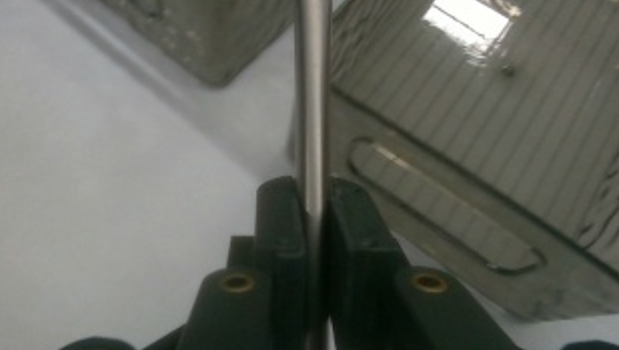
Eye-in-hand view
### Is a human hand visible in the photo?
No

### Which would the camera see as farther away: the spot at (141, 267) or the spot at (311, 63)? Format: JSON
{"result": "spot at (141, 267)"}

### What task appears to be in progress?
Handling a slender rod-like object near containers

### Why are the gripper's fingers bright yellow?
They are not yellow; they are black.

### From where the camera sits, does the spot at (321, 49) lie nearer than the spot at (89, 35)? Format: JSON
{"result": true}

